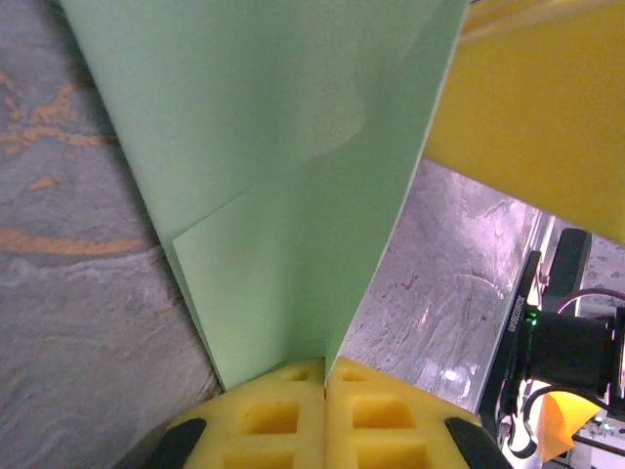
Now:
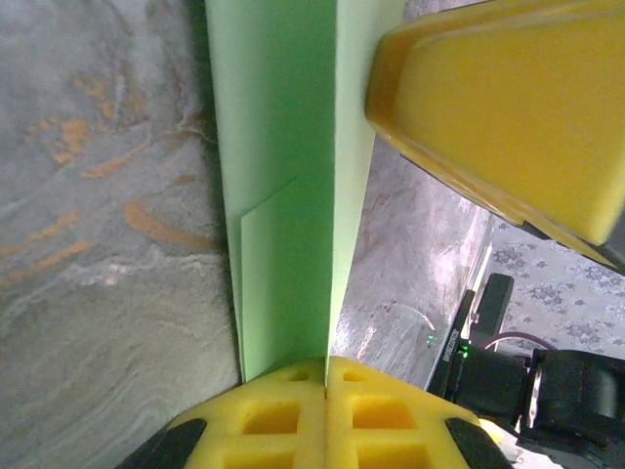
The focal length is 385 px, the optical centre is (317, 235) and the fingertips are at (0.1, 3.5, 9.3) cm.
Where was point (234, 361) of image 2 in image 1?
[179, 366]
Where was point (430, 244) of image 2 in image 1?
[459, 208]
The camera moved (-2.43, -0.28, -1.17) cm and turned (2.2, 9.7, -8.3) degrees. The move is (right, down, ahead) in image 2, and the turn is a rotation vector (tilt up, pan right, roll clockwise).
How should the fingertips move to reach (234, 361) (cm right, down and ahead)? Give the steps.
In image 1: (179, 366)
Lens distortion: small
With the camera's turn undone = (179, 366) rotated by (-2.2, -9.7, 8.3) degrees = (76, 366)
Shift in x = 76 - 234 = -158 px
Pixels from centre = 76 - 317 = -241 px
Depth = (focal length * move right - pixels from centre * move ahead) / shift = (385 * (-2.43) - (-241) * (-1.17)) / (-158) = (-935.55 - 281.97) / (-158) = -1217.52 / (-158) = 7.7 cm
Right of the camera = (x - centre x) * depth / focal length = (234 - 317) * 7.7 / 385 = -1.7 cm
Down from the camera = (y - centre y) * depth / focal length = (361 - 235) * 7.7 / 385 = 2.5 cm
Offset = (right, down, depth) - fingertips = (-1.7, 2.5, 7.7) - (0.1, 3.5, 9.3) = (-1.8, -1.0, -1.6) cm
Is that point where the fingertips would close? maybe
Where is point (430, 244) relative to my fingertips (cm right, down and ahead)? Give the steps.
In image 1: (459, 208)
Lens distortion: small
With the camera's turn undone = (459, 208) rotated by (-2.2, -9.7, 8.3) degrees = (390, 239)
Shift in x = 390 - 430 = -40 px
Pixels from centre = 390 - 317 = 73 px
Depth = (focal length * move right - pixels from centre * move ahead) / shift = (385 * (-2.43) - 73 * (-1.17)) / (-40) = (-935.55 - (-85.41)) / (-40) = -850.14 / (-40) = 21.3 cm
Right of the camera = (x - centre x) * depth / focal length = (430 - 317) * 21.3 / 385 = 6.3 cm
Down from the camera = (y - centre y) * depth / focal length = (244 - 235) * 21.3 / 385 = 0.5 cm
Offset = (right, down, depth) - fingertips = (6.3, 0.5, 21.3) - (0.1, 3.5, 9.3) = (6.2, -3.0, 12.0) cm
Is that point where the fingertips would close? no
